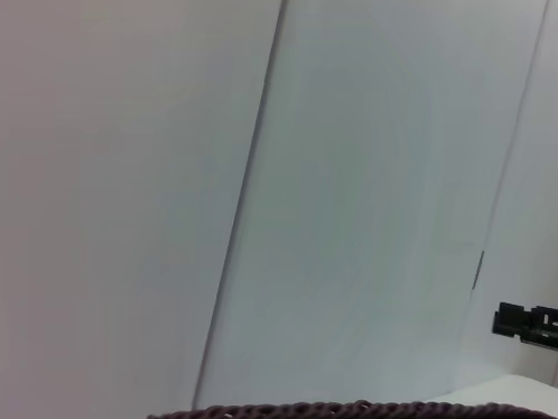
What's the front-to-back distance from the spot at pixel [58, 223] to the spot at pixel [216, 374], relative to the camera? [cm] Answer in a sentence.
Depth difference is 12.0 centimeters.
What's the front-to-back distance from the spot at pixel [119, 250] to the spot at pixel [248, 251], relative to the camera? [cm] Answer in a sentence.
Depth difference is 8.1 centimeters.
What's the front-to-back distance from the spot at pixel [400, 77] to the spot at pixel [446, 276], relative to the camera? [cm] Answer in a sentence.
Depth difference is 14.6 centimeters.
